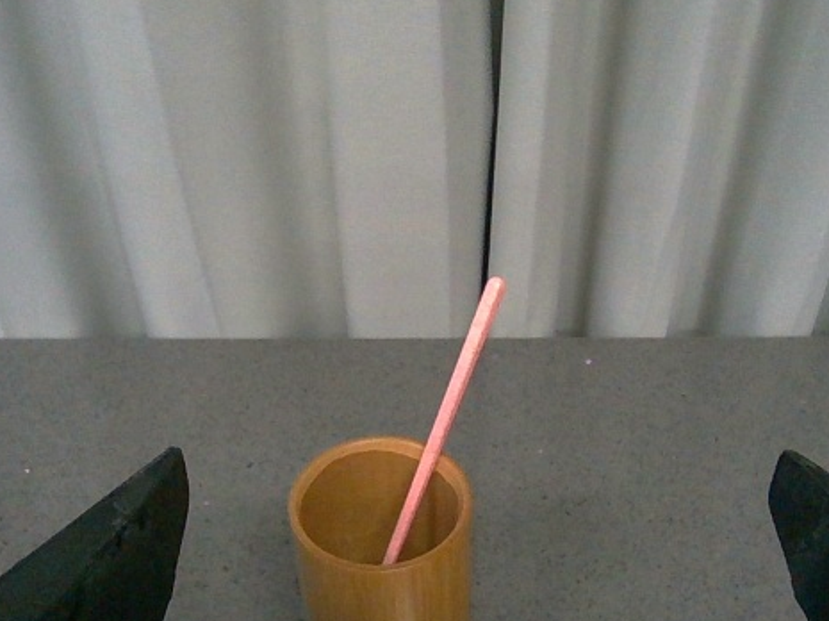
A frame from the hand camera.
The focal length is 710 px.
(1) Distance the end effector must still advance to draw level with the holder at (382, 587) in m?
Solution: 0.113 meters.
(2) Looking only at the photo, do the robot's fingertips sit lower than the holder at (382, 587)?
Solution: No.
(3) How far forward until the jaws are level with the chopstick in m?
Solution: 0.178 meters.
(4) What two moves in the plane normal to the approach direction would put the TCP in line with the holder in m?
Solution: Left by 0.018 meters, then down by 0.167 meters.
